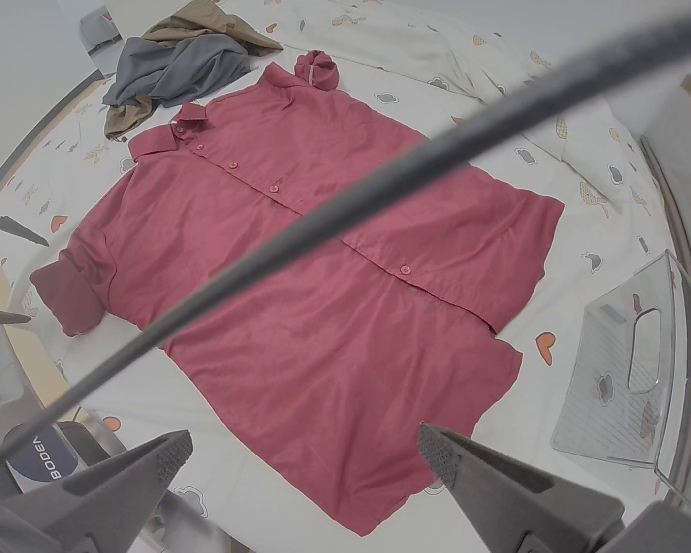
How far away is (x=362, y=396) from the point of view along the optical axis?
0.730ft

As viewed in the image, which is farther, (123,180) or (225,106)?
(225,106)

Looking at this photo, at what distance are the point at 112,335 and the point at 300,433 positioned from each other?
0.888ft

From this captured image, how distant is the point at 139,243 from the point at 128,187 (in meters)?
0.120

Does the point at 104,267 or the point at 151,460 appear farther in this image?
the point at 104,267

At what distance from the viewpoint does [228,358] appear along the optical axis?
0.766 feet

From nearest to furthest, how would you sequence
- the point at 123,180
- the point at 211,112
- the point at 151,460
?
the point at 151,460
the point at 123,180
the point at 211,112

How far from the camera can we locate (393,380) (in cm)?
23.2

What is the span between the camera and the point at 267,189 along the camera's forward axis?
13.08 inches

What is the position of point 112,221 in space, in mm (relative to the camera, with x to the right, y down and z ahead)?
(-364, -101, 305)

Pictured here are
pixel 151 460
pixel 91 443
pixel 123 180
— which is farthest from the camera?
pixel 123 180

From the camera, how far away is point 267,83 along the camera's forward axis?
1.470 ft

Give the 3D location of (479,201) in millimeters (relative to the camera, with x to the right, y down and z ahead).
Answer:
(185, -106, 335)

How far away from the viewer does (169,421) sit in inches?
8.13

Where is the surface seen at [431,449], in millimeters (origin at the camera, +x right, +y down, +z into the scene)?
(35, 63, 82)

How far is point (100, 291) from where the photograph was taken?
0.229 m

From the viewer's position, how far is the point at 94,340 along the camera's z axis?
0.232 meters

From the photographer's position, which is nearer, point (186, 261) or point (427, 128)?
point (186, 261)

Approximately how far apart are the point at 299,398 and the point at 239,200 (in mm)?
265

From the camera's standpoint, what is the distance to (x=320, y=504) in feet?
0.580

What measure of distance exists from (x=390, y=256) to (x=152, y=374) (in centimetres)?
30.7

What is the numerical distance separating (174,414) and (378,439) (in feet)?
0.709

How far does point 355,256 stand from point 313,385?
14.7 centimetres
